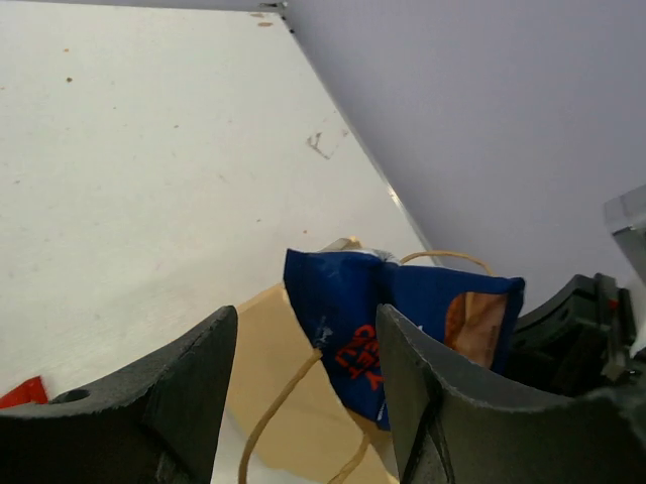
Question: The point at (288, 119) and the point at (351, 290): which of them is farther from the lens?
A. the point at (351, 290) B. the point at (288, 119)
Answer: B

Question: The point at (455, 161) and the point at (508, 329): which of them is farther from the lens?
A. the point at (455, 161) B. the point at (508, 329)
Answer: A

Question: The point at (151, 169) and the point at (145, 311): which of them is farther from the lens?
A. the point at (145, 311) B. the point at (151, 169)
Answer: B

